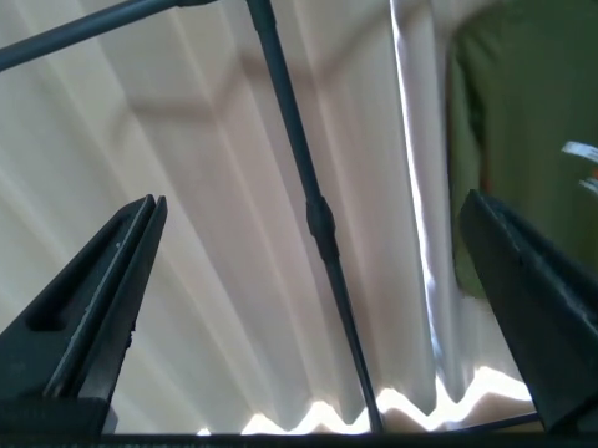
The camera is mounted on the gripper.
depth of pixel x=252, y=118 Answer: It's 61.3 centimeters away.
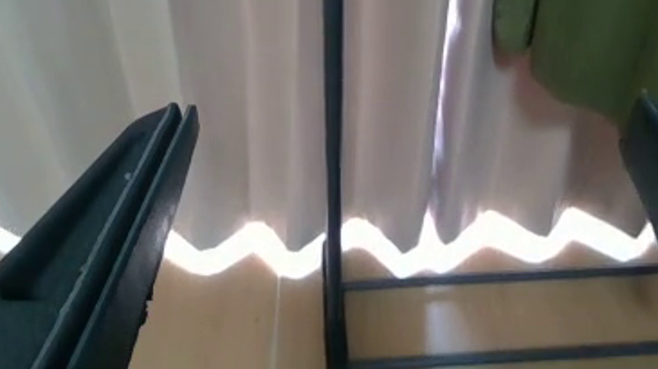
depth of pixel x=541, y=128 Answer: It's 98.9 centimeters away.
